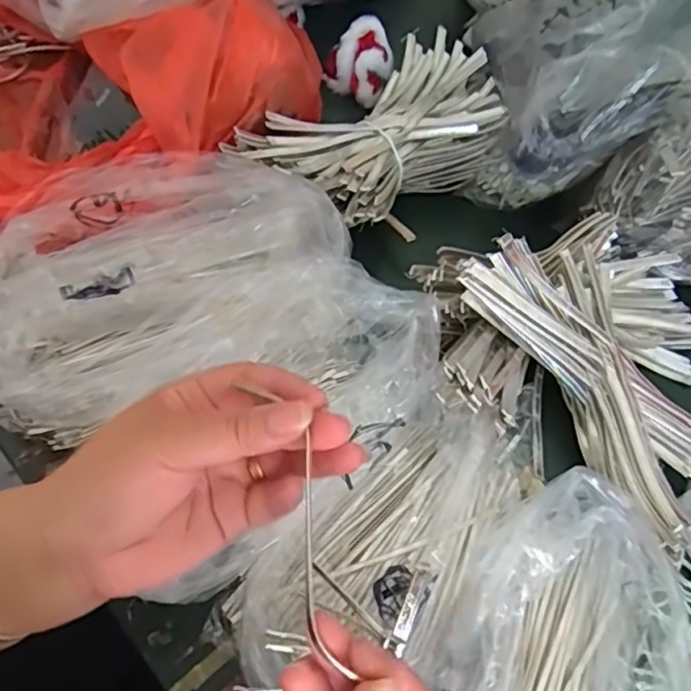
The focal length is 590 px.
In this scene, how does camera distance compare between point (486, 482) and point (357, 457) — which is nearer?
point (357, 457)

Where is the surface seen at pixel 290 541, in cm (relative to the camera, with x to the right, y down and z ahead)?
(-3.5, 12.3, 37.1)

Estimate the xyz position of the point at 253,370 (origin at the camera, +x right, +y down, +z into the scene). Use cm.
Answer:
(-4.1, 1.1, 26.2)

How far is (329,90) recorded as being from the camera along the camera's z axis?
63.0 centimetres

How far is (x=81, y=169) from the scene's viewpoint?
0.47 metres

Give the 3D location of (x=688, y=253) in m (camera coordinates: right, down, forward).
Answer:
(0.271, -0.073, 0.466)

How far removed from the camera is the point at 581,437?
0.43 meters

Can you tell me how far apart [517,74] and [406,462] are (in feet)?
1.19

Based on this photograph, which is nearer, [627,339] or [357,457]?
[357,457]

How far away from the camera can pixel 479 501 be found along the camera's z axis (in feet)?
1.27

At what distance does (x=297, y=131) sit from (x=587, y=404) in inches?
12.62

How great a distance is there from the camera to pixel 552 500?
368 millimetres

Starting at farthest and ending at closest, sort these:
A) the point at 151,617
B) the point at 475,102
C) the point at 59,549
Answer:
the point at 475,102 > the point at 151,617 > the point at 59,549

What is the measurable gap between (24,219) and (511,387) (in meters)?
0.38

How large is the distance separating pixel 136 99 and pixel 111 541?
0.35 meters

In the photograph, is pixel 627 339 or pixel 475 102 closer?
pixel 627 339

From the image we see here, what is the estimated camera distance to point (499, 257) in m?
0.41

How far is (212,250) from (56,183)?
168mm

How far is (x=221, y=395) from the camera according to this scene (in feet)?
0.86

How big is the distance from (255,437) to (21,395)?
199 millimetres

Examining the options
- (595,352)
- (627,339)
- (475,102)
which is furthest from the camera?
(475,102)

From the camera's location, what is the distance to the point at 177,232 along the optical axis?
15.24 inches

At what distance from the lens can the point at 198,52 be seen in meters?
0.45
